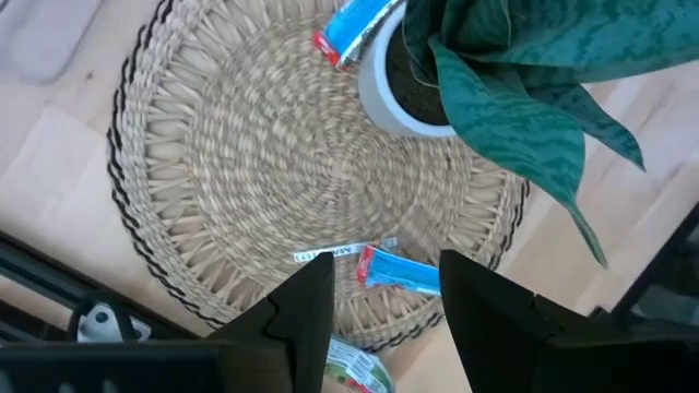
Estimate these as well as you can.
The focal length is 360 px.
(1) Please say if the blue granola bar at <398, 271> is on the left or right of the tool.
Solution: right
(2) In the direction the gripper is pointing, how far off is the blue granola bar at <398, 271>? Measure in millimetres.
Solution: 174
